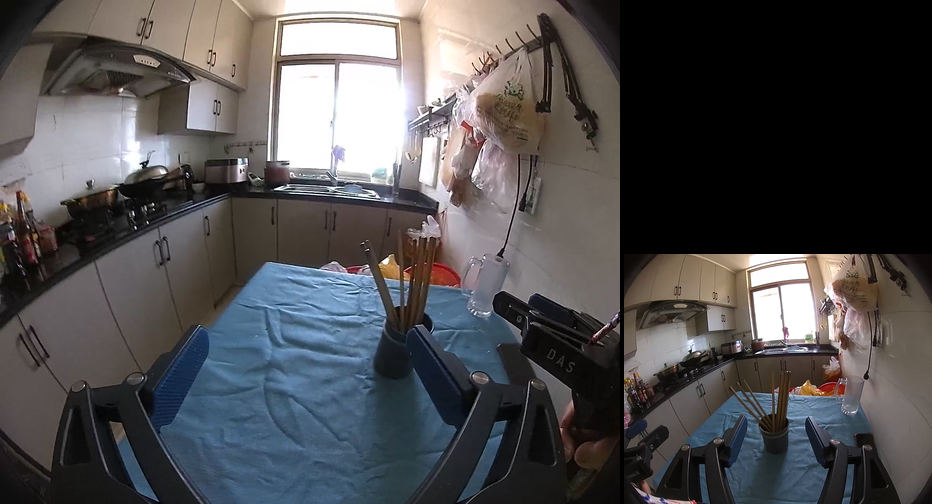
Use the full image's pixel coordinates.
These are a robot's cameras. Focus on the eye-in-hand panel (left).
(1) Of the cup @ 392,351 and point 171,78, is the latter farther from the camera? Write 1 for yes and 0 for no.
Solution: 1
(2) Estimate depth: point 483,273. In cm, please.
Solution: The distance between the lens and point 483,273 is 48.3 centimeters.
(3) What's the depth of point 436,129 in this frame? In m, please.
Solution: The distance between the lens and point 436,129 is 1.305 meters.
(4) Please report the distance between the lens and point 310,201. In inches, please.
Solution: The distance between the lens and point 310,201 is 61.6 inches.
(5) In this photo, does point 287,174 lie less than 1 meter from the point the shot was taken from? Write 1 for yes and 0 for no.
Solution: 0
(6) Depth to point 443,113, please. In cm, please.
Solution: The distance between the lens and point 443,113 is 105.5 centimeters.
